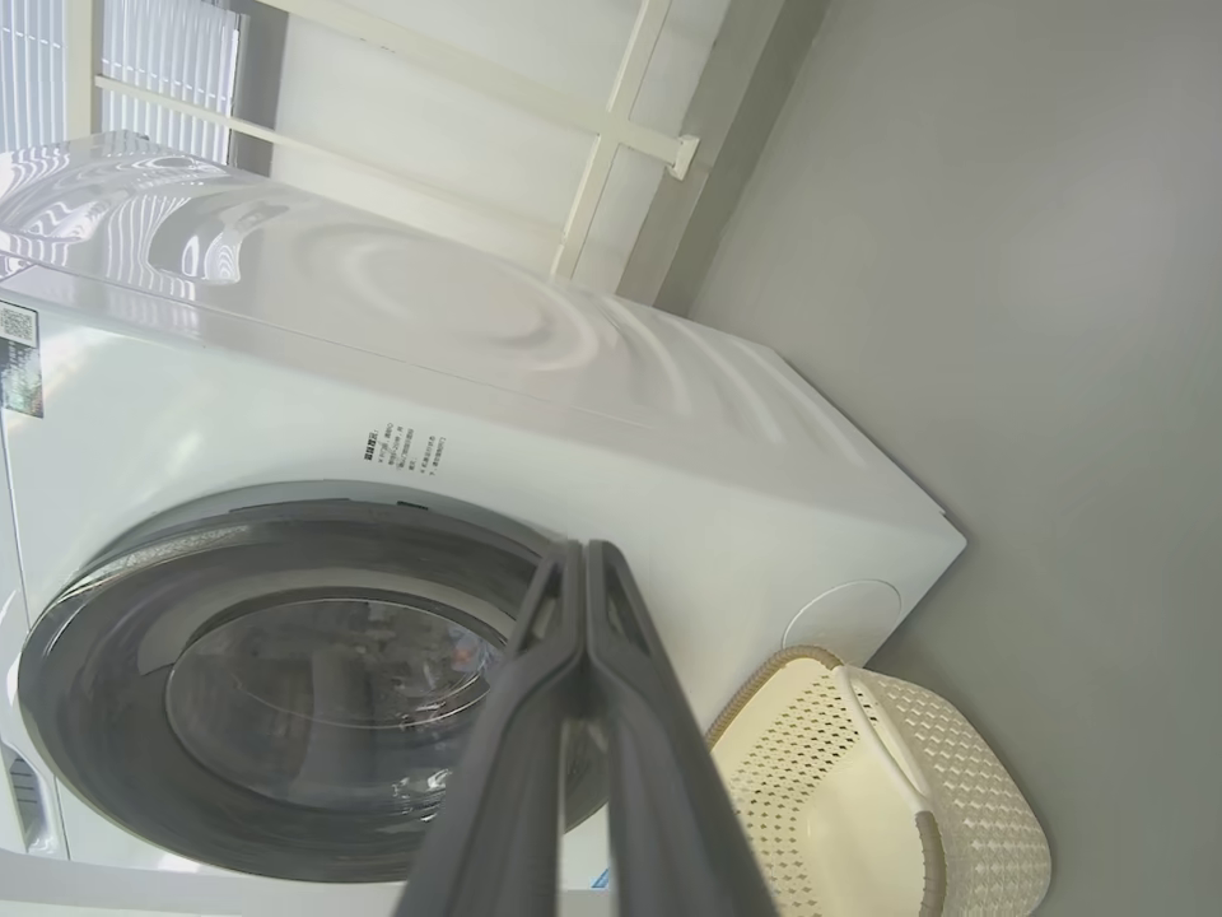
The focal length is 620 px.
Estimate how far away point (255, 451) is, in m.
0.39
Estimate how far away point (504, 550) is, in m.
0.41
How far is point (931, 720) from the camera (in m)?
0.46
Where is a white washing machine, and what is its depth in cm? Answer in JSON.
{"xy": [219, 424], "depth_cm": 38.1}
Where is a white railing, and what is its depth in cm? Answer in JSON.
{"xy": [457, 65], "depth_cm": 107.1}
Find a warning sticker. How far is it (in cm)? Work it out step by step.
Pixel: (400, 447)
Edge pixels: (365, 438), (442, 457)
Apparent size = sqrt((442 - 365)^2 + (457 - 438)^2) = 79 px
True size: about 4.9 cm
Distance = focal length * true size / apparent size = 620 * 4.9 / 79 = 38.5 cm
